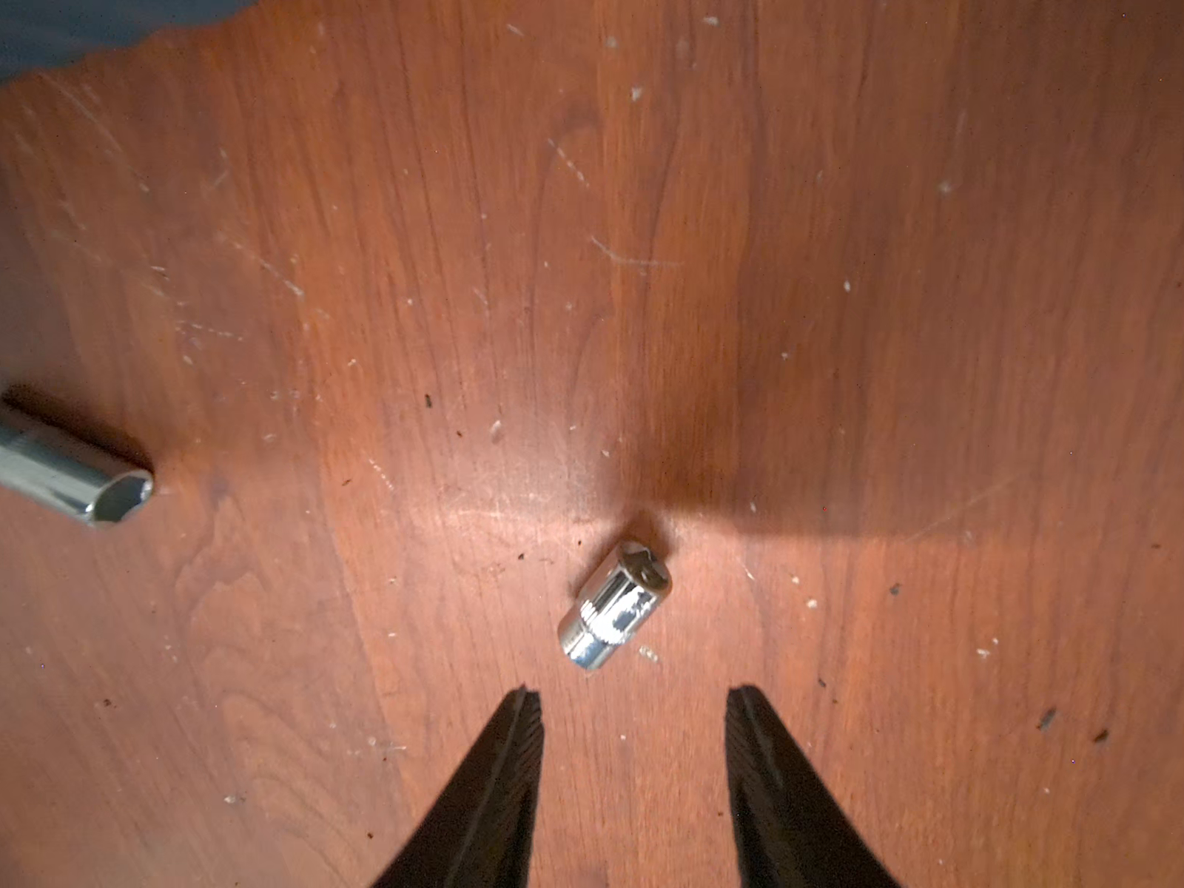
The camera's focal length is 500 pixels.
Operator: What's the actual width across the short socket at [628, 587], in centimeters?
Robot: 1.6 centimeters
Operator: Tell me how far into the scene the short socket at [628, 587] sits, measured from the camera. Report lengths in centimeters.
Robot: 11.4 centimeters
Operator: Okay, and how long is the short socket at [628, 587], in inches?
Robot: 1.2 inches
